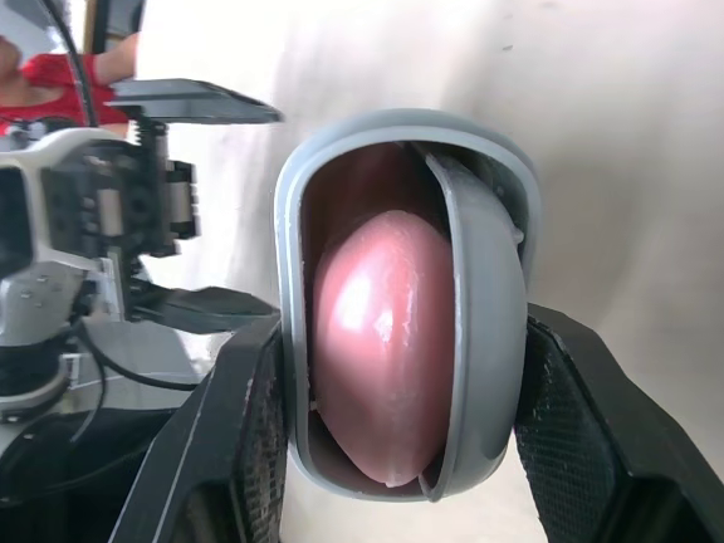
> Would the pink soap bar at 383,337 be more than 10 centimetres from the camera in this shot? Return a boolean.
false
> Work out how far point 373,306 is from the camera's viewpoint. A rough figure will do. Don't use digits.
seven centimetres
> Point 495,400 is how far from the camera? A rough figure will do. Don't use digits.
seven centimetres
